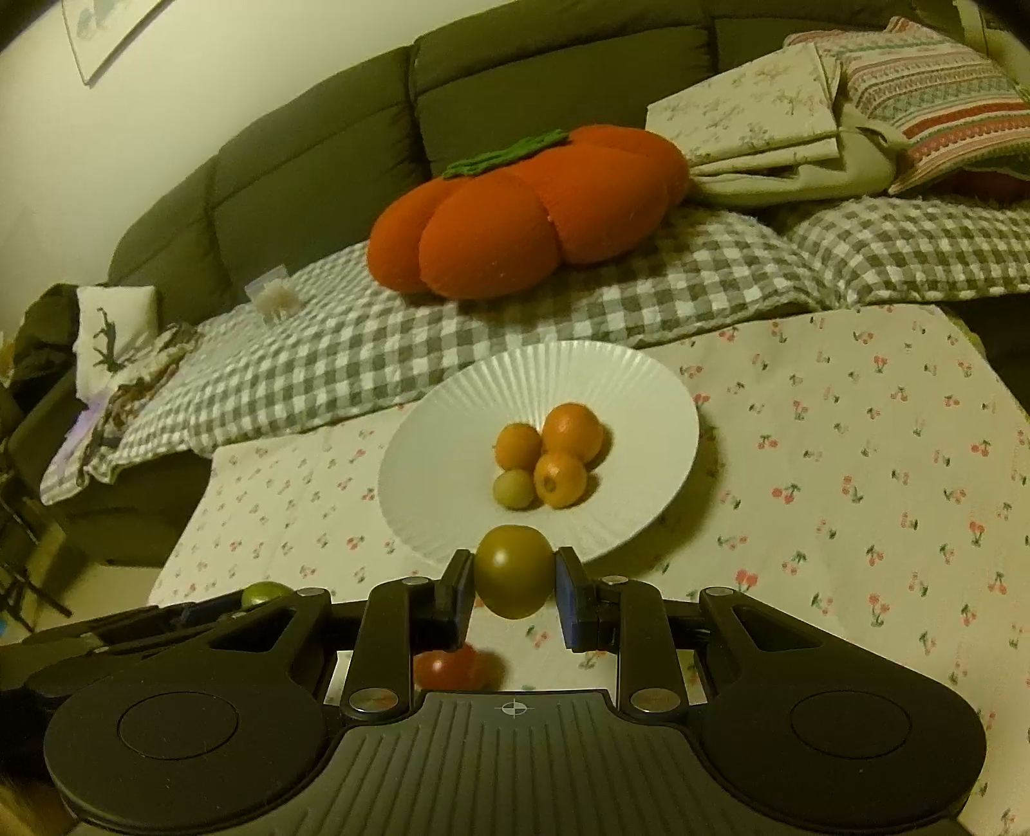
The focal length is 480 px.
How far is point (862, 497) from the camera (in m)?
0.23
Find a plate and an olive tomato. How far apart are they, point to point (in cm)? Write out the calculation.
Plate: at (450, 412), depth ≈ 37.2 cm
Olive tomato: at (515, 570), depth ≈ 12.9 cm
Offset in the image plane ≈ 7.9 cm
Depth offset = 37.2 − 12.9 = 24.3 cm
Straight-line distance = √(offset in the image plane² + depth offset²) = √(7.9² + 24.3²) = 25.6 cm
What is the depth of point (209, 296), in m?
1.01
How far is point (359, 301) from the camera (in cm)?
54.6
